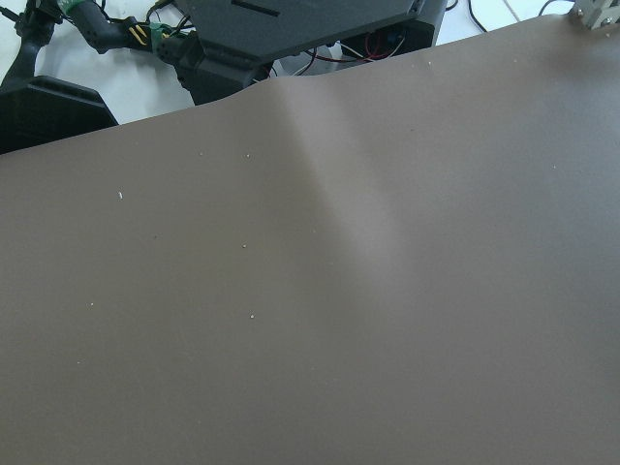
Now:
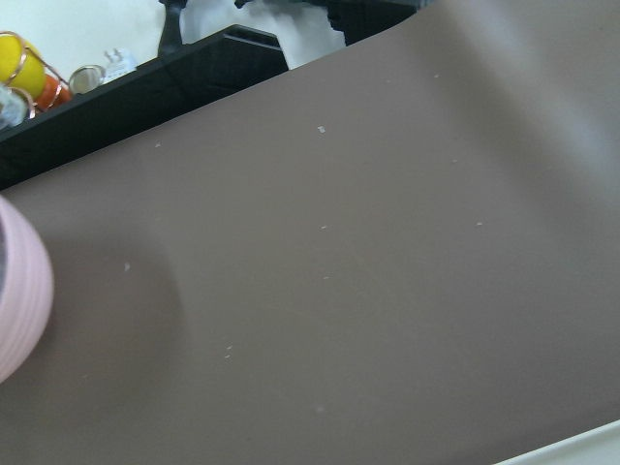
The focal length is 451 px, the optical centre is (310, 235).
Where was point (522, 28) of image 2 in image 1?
[347, 120]
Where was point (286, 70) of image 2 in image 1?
[110, 125]
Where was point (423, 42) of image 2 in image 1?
[252, 119]
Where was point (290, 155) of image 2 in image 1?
[91, 215]
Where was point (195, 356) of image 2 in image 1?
out of view
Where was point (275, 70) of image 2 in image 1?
[98, 124]
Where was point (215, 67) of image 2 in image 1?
[21, 114]
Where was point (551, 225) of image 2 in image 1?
[331, 322]
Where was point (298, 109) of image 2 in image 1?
[113, 168]
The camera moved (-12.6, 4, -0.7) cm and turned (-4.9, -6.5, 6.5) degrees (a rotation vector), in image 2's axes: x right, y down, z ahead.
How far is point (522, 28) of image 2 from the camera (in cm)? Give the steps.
Match in image 1: (347, 120)
Lens distortion: small
Corrected for the turn = (347, 120) rotated by (4.9, 6.5, -6.5) degrees = (385, 69)
Disparity in x = 385 - 522 = -137 px
Pixels from centre = 385 - 310 = 75 px
Depth = (focal length * move right - pixels from centre * move ahead) / disparity = (451 * (-12.6) - 75 * (-0.7)) / (-137) = (-5682.6 - (-52.5)) / (-137) = -5630.1 / (-137) = 41.1 cm
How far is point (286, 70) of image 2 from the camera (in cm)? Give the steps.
Match in image 1: (110, 125)
Lens distortion: small
Corrected for the turn = (110, 125) rotated by (4.9, 6.5, -6.5) degrees = (152, 109)
Disparity in x = 152 - 286 = -134 px
Pixels from centre = 152 - 310 = -158 px
Depth = (focal length * move right - pixels from centre * move ahead) / disparity = (451 * (-12.6) - (-158) * (-0.7)) / (-134) = (-5682.6 - 110.6) / (-134) = -5793.2 / (-134) = 43.2 cm
